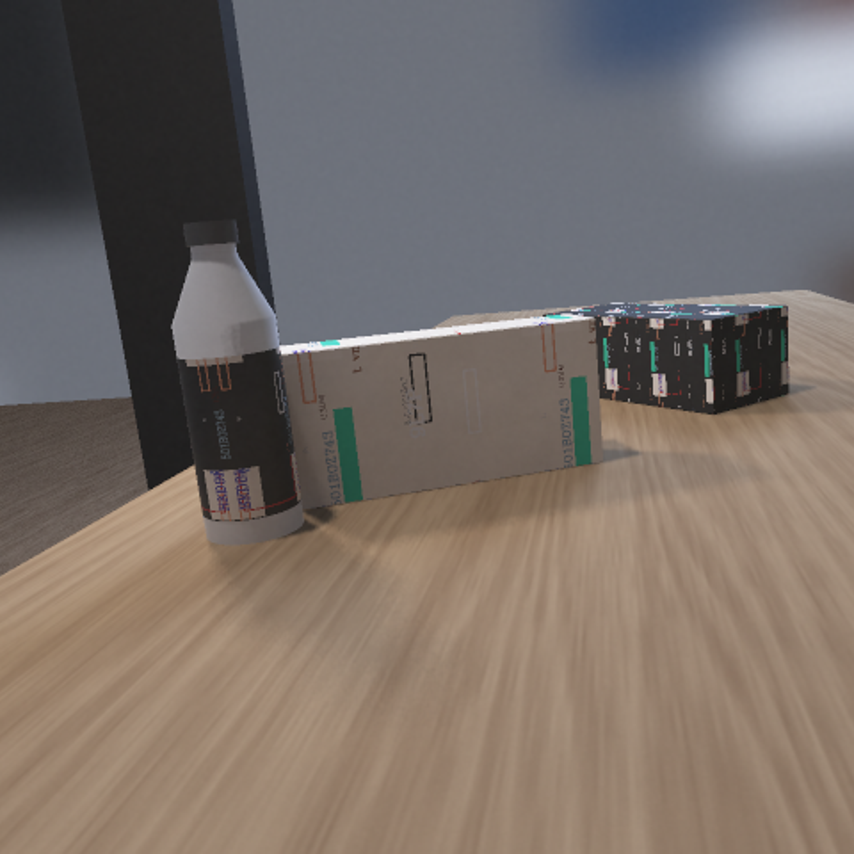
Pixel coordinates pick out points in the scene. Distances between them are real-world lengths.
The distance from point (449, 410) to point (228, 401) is 6.0 inches.
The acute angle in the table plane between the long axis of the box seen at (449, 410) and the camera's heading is 80 degrees.
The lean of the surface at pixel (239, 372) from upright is 0 degrees.
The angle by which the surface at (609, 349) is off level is 90 degrees.
